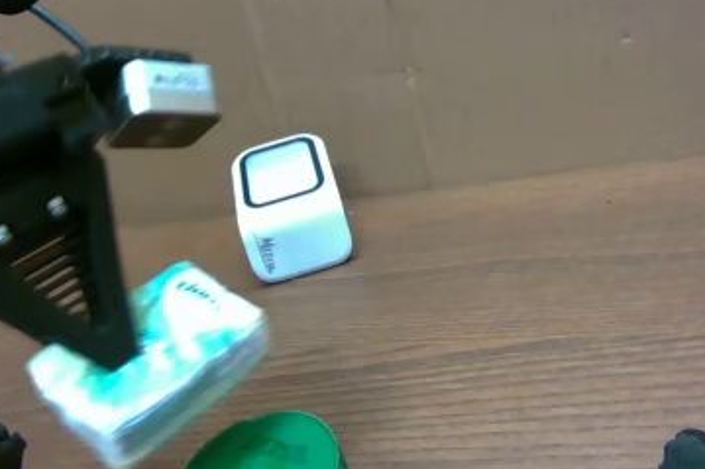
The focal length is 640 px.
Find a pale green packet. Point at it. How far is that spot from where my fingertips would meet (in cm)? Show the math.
Where the fingertips would meet: pixel (356, 460), depth ~ 9.5 cm
Pale green packet: pixel (124, 407), depth ~ 21.6 cm
Forward = object depth - fingertip depth = 21.6 - 9.5 = 12.1 cm
Right of the fingertips ~ -7.9 cm
Down from the fingertips ~ 2.6 cm
Total distance = sqrt(forward**2 + right**2 + down**2) = sqrt(12.1**2 + (-7.9)**2 + 2.6**2) = 14.7 cm
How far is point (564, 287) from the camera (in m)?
0.441
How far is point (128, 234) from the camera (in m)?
0.765
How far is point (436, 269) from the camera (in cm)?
50.7
